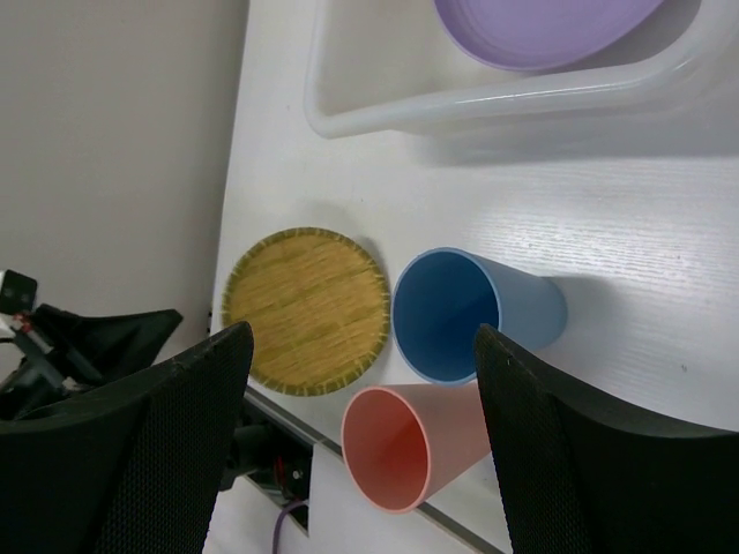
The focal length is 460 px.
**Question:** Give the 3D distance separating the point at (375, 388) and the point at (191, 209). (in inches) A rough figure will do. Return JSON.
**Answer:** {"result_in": 24}

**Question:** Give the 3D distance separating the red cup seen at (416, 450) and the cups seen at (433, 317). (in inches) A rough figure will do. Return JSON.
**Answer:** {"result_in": 5}

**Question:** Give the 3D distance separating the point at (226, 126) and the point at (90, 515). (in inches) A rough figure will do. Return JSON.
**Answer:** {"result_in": 33}

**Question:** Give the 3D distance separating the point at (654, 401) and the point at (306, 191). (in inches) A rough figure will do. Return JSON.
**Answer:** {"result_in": 18}

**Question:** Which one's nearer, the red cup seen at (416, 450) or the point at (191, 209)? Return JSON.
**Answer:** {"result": "red cup seen at (416, 450)"}

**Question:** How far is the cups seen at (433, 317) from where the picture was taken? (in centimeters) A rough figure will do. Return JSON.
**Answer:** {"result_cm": 33}

